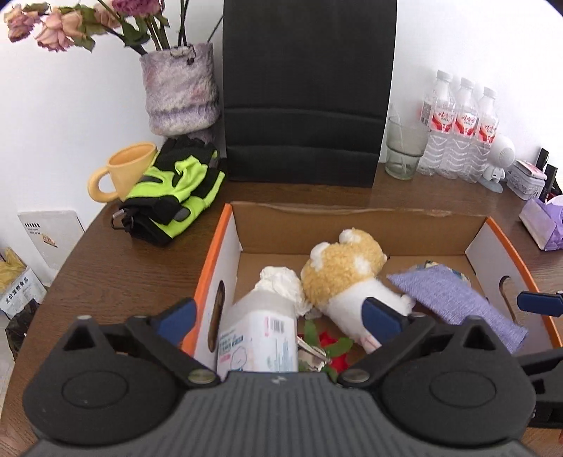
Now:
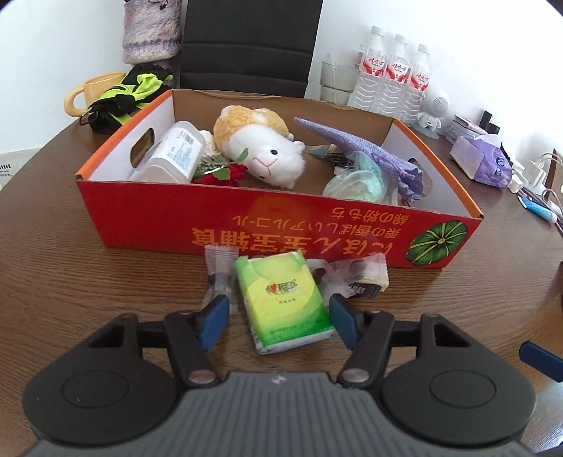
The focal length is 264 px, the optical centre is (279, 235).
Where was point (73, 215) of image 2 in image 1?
hidden
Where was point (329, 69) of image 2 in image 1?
[396, 130]
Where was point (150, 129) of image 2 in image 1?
[220, 283]
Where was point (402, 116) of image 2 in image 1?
[470, 172]
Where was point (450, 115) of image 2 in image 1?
[512, 162]
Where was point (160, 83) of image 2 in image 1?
[205, 168]
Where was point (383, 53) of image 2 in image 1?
[451, 103]
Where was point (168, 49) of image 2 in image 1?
[206, 115]
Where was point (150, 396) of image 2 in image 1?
on the gripper
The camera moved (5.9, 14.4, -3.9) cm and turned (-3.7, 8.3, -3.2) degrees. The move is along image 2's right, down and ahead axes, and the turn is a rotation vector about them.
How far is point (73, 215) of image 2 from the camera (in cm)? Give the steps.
Same point in image 1: hidden, so can't triangulate
Estimated depth ~ 20.9 cm
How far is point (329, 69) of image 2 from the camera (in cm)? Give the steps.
Same point in image 1: (396, 130)
Lens distortion: too large to triangulate
Estimated depth ~ 46.5 cm
